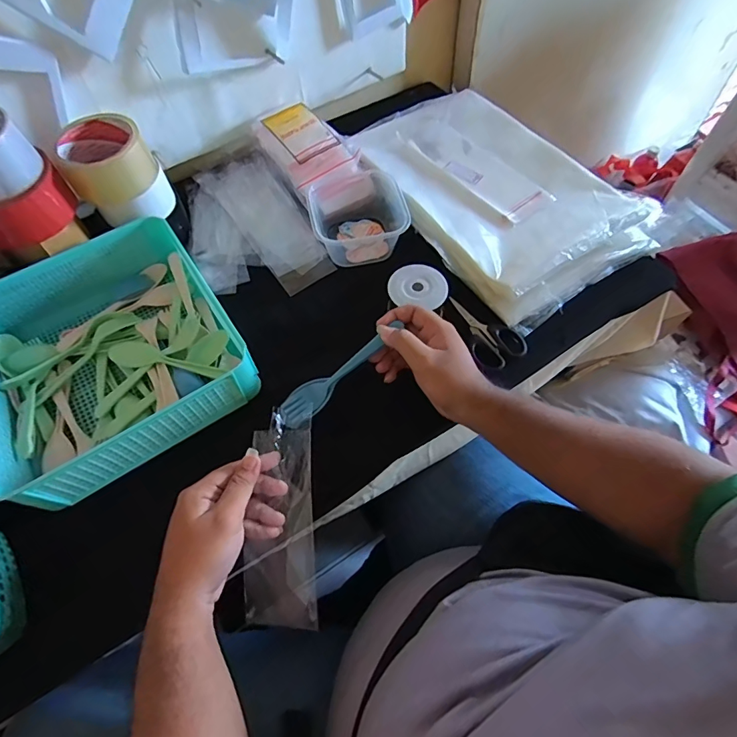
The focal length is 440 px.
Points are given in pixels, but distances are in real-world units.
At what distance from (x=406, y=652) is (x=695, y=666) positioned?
20.1 centimetres

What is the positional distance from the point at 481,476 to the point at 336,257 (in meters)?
0.33

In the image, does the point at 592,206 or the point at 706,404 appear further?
the point at 706,404

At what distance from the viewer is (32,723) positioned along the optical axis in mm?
382

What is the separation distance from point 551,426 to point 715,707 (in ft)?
0.76

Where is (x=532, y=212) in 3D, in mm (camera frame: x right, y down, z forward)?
(211, -201, 566)

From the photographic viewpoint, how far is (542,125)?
1.46m

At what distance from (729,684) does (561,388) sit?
2.750 ft

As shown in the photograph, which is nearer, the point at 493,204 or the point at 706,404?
the point at 493,204

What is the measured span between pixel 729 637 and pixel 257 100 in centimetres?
73.6

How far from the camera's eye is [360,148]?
622 mm

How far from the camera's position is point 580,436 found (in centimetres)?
39.3

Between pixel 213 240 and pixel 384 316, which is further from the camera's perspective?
pixel 213 240

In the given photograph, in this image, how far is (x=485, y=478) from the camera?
20.29 inches

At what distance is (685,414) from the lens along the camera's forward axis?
976 mm

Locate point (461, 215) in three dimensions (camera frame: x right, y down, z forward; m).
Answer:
(0.119, -0.196, 0.563)

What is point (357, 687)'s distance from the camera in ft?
1.21

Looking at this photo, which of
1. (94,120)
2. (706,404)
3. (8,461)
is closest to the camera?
(8,461)

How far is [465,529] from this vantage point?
0.49m

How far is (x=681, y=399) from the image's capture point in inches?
38.71

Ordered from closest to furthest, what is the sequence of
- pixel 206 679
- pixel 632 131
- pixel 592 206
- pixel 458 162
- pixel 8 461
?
pixel 206 679 → pixel 8 461 → pixel 592 206 → pixel 458 162 → pixel 632 131

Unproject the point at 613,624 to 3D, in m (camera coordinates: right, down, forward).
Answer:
(0.150, 0.157, 0.270)

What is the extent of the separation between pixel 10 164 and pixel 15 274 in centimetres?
14.0
